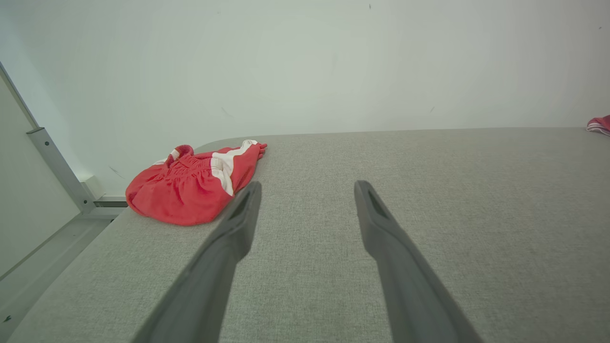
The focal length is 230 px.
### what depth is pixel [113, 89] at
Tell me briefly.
It's about 25.7 in away.

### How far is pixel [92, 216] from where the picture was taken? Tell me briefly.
Estimated at 31.2 in.

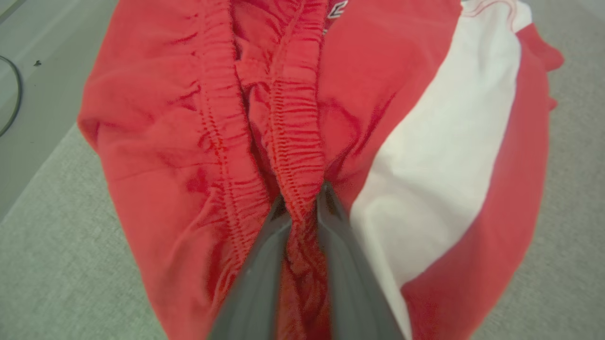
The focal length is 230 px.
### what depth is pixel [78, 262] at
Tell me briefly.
It's about 4.2 in away.

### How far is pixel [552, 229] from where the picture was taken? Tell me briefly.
Estimated at 4.7 in.

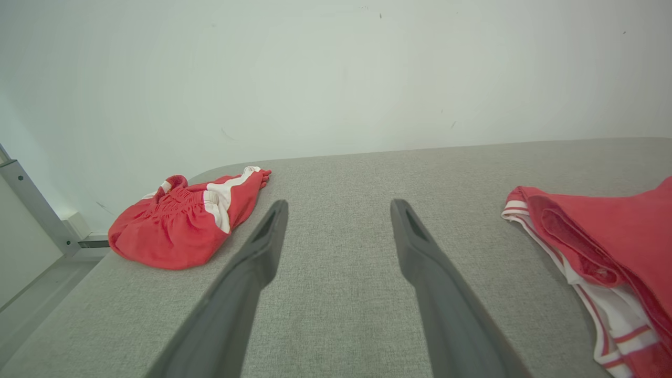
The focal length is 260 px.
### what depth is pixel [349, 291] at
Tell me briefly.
It's about 9.0 in away.

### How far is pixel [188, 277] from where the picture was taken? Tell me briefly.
Estimated at 10.2 in.

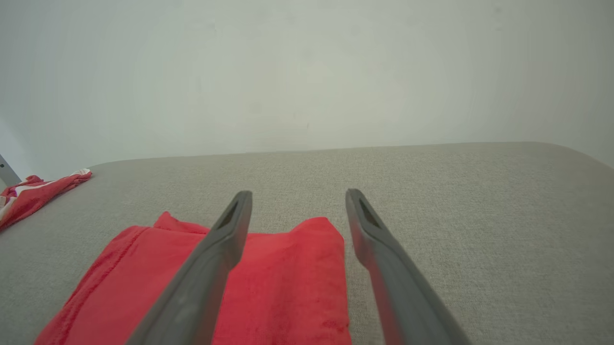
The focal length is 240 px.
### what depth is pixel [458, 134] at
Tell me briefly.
It's about 20.7 in away.

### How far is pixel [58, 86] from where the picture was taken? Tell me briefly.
Estimated at 26.1 in.

